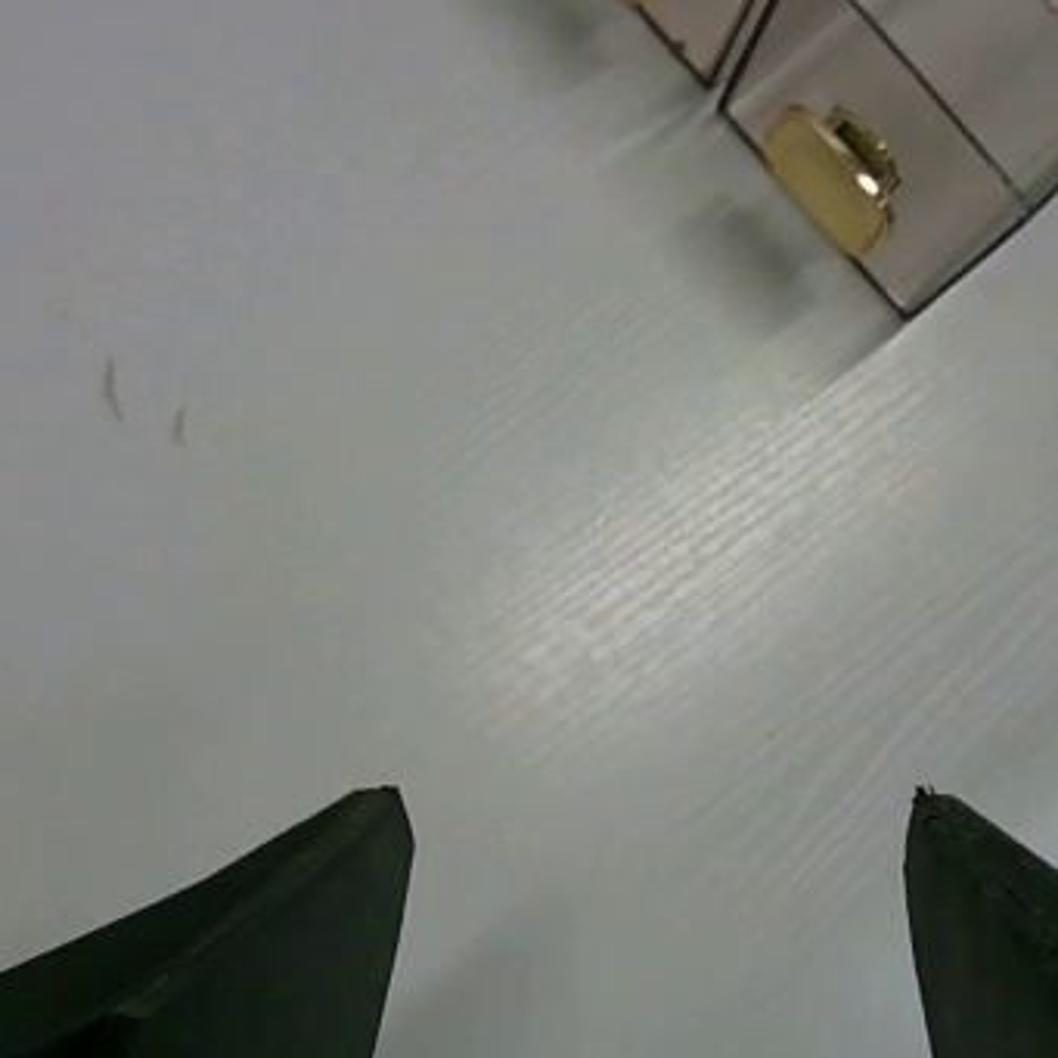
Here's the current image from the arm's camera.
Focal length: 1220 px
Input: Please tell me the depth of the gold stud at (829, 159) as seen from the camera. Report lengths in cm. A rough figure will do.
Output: 29
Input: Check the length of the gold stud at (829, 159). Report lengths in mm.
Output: 38
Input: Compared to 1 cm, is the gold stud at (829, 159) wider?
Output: Yes
